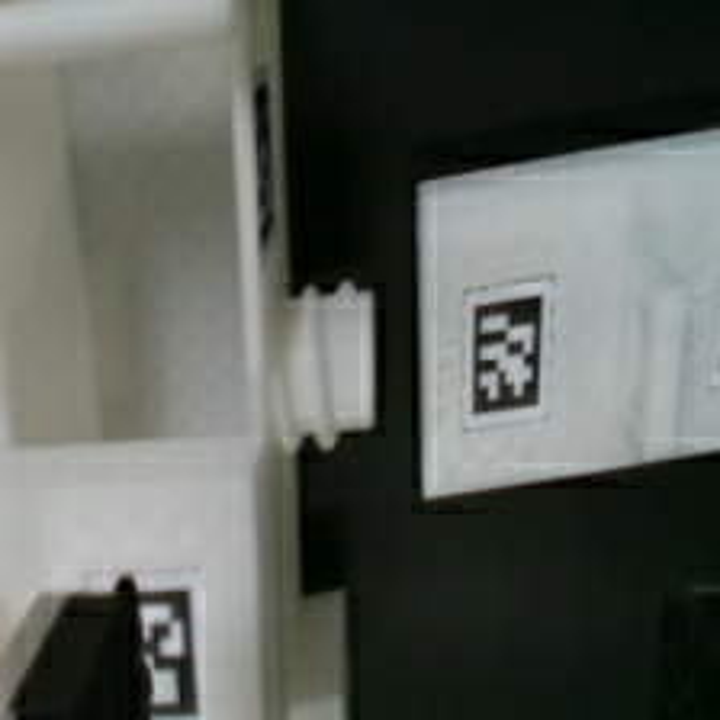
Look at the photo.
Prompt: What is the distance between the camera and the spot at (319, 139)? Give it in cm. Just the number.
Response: 14.8

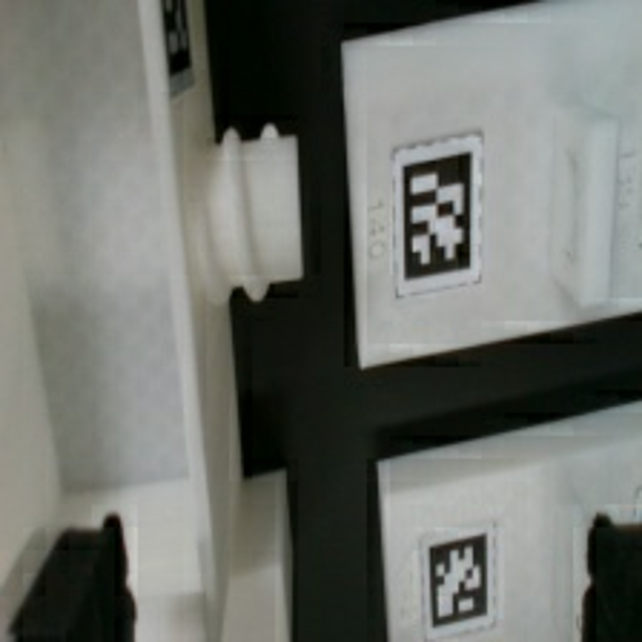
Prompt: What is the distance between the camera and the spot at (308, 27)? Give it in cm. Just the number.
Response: 13.3

